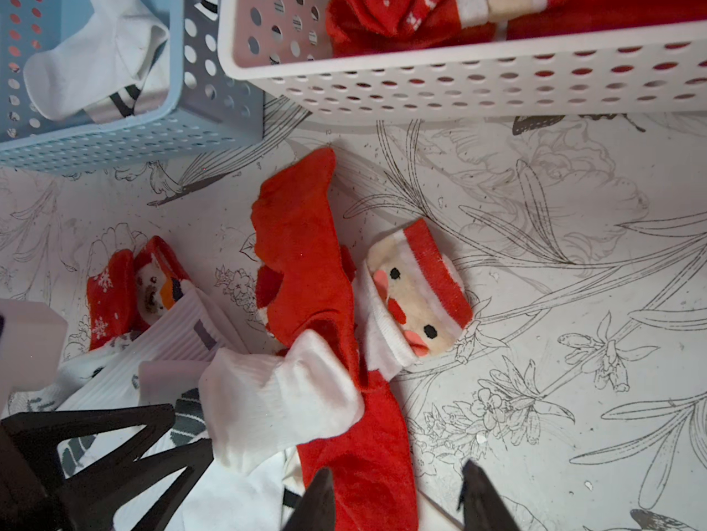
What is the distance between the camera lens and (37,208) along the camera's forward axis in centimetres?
45.5

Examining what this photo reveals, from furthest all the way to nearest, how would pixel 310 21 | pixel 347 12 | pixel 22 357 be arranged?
pixel 310 21, pixel 347 12, pixel 22 357

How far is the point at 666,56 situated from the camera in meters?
0.12

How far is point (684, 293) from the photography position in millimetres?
171

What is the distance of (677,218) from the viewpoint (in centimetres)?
17.3

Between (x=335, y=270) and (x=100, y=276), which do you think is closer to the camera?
(x=335, y=270)

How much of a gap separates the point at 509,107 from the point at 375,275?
0.383 ft

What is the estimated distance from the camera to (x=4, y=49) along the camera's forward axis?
15.71 inches

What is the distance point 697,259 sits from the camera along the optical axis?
6.63 inches

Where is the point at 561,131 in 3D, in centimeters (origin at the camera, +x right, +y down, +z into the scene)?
(11.9, -7.1, 20.1)

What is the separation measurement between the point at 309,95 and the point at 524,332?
18.0 cm

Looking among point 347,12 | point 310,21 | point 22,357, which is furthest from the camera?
point 310,21

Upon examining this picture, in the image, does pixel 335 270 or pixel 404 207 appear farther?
pixel 404 207

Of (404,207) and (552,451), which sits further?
(404,207)

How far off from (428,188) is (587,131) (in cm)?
9.4

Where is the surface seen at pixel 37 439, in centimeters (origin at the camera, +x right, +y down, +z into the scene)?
(-16.2, 8.5, 21.3)

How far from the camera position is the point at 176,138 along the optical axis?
287mm

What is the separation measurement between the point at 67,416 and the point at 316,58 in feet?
0.82

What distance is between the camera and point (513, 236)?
21.2 cm

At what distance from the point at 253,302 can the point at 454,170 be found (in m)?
0.18

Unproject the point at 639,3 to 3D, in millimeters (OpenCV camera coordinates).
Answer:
(139, -118, 169)

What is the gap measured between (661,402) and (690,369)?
0.02m

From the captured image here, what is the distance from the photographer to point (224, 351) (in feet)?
0.87
